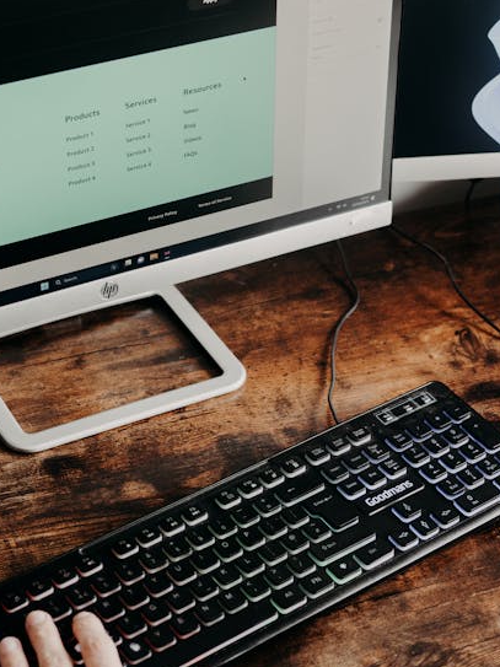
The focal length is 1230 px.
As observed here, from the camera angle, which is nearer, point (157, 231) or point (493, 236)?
point (157, 231)

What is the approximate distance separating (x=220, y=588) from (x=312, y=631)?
0.09 meters

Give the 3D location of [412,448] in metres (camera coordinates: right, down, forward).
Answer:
(0.16, 0.11, 1.18)

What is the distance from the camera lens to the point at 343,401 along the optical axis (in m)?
1.29

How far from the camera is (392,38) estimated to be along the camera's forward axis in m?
1.28

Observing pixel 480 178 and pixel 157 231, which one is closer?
pixel 157 231

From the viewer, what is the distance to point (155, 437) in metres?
1.25

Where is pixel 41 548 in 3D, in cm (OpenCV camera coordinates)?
(-19, 19, 112)

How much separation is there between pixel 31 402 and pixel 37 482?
4.8 inches

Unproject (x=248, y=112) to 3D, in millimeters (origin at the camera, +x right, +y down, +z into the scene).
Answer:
(-1, -226, 1244)

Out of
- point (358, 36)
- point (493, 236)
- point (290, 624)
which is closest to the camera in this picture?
point (290, 624)

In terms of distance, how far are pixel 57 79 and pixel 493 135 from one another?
54 cm

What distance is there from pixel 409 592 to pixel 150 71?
0.54m

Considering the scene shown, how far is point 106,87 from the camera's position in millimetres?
1156

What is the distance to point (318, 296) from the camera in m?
1.44

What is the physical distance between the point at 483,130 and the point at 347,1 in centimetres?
27

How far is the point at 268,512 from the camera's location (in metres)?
1.11

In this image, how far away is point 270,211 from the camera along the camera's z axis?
1.32 metres

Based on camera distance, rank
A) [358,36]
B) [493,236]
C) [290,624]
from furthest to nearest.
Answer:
[493,236] → [358,36] → [290,624]

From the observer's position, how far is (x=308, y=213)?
1.35m

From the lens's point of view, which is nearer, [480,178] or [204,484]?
[204,484]

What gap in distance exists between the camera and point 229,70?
1206 mm

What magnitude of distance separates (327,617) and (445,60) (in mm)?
639
